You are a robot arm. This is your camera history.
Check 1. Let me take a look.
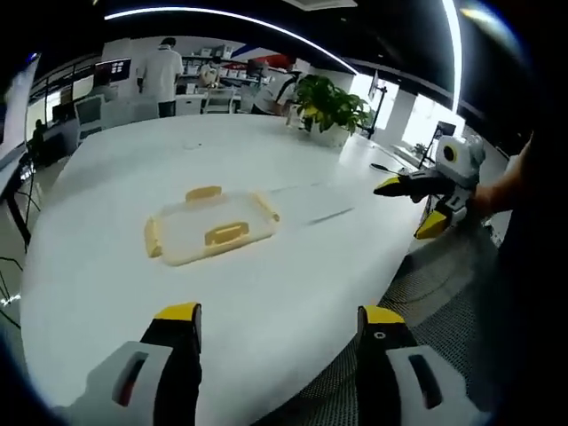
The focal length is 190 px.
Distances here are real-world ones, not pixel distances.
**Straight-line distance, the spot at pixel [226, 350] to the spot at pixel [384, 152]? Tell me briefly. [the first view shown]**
Straight line: 163.4 cm.

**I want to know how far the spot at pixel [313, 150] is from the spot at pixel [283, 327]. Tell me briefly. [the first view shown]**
My estimate is 66.5 cm.

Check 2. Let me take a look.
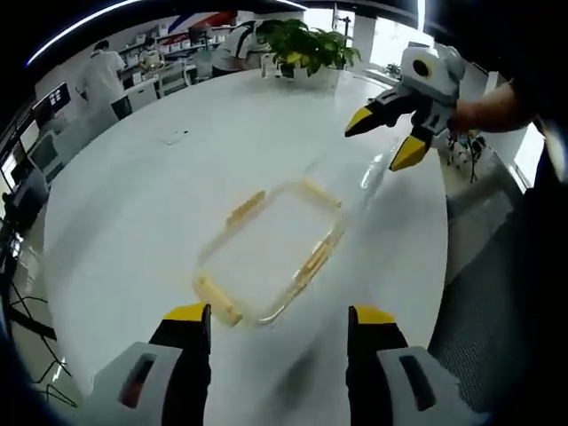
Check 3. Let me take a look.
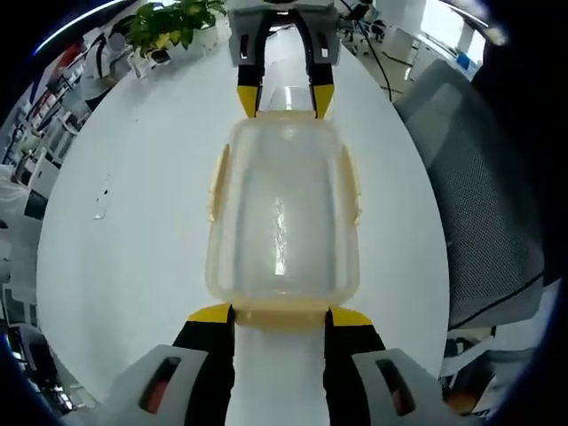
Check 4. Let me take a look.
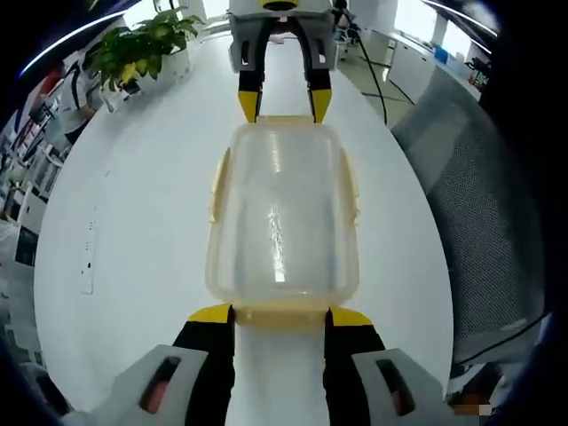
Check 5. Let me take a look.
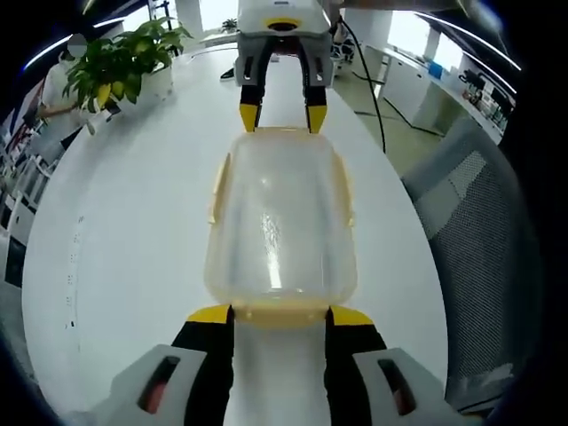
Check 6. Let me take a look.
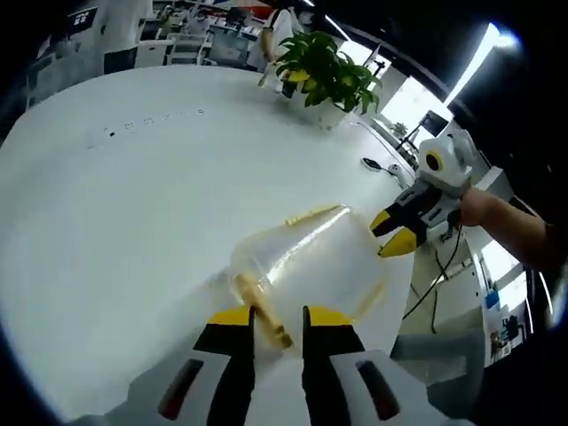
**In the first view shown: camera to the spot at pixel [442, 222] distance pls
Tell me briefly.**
Around 16.9 cm.

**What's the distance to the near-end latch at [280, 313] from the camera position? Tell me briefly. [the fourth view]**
I'd estimate 10.0 cm.

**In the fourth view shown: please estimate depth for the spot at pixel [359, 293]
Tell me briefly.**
The depth is 18.4 cm.

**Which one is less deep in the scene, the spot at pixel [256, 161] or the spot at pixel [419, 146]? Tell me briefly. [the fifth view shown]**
the spot at pixel [256, 161]

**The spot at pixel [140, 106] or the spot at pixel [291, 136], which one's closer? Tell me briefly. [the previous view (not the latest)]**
The spot at pixel [291, 136] is the nearer one.

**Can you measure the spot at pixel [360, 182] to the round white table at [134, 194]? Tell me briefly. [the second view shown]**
The distance is about 39.5 cm.

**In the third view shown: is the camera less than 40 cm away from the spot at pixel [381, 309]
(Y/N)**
Y

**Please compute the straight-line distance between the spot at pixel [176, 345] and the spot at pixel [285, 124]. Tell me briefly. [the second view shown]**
It's about 44.1 cm.

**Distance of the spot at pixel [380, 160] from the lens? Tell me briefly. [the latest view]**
Estimated at 78.1 cm.

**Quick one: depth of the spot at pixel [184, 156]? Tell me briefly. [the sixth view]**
Depth: 25.6 cm.

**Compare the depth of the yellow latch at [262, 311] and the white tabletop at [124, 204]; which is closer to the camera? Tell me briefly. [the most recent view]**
Looks like the yellow latch.

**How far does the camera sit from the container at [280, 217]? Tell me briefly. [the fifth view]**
Maybe 16.7 cm.

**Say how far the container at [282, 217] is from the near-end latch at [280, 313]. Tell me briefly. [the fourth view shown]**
About 8.8 cm, straight-line.

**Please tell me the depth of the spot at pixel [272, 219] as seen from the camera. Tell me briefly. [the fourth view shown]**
Maybe 16.8 cm.

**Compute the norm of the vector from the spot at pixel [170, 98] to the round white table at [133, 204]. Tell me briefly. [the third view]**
That's roughly 29.6 cm.

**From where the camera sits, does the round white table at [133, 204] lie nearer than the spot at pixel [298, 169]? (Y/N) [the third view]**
N

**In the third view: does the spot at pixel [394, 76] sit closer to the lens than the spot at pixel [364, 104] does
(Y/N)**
N

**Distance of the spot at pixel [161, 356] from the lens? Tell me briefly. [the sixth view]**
The depth is 10.8 cm.

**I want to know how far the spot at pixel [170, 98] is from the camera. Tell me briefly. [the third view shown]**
The camera is 33.4 cm from the spot at pixel [170, 98].

